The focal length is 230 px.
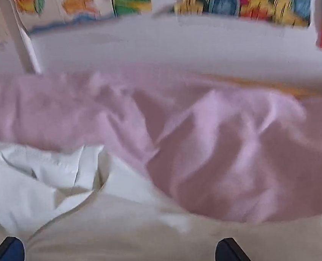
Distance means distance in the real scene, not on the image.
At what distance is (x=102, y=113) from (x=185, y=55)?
0.186 m

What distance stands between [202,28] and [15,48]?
1.251 ft

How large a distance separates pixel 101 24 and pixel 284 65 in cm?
31.0

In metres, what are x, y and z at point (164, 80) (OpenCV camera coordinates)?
(0.006, -0.071, 0.325)

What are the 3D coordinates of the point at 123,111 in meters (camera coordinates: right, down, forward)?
(-0.045, -0.023, 0.277)

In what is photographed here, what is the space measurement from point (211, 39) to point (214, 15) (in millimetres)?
43

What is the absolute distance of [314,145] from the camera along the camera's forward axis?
212 mm

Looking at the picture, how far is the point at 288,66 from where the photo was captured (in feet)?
1.103

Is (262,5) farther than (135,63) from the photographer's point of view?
No

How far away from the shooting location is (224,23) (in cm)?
32.7

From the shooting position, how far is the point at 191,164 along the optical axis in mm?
229

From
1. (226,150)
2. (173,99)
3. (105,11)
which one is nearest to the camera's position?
(226,150)

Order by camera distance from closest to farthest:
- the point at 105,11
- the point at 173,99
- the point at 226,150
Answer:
1. the point at 226,150
2. the point at 173,99
3. the point at 105,11

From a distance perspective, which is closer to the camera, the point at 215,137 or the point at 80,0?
the point at 215,137

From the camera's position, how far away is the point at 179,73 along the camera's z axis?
0.347 metres

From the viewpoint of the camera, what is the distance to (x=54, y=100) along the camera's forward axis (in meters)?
0.291

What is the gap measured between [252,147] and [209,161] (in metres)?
0.049

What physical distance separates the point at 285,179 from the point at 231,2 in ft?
0.863

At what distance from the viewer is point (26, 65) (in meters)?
0.438

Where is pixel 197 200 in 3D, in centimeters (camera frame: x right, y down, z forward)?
(3.5, 6.3, 20.3)

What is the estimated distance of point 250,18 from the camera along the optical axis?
31.1 cm

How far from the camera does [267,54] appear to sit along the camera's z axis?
1.103 ft
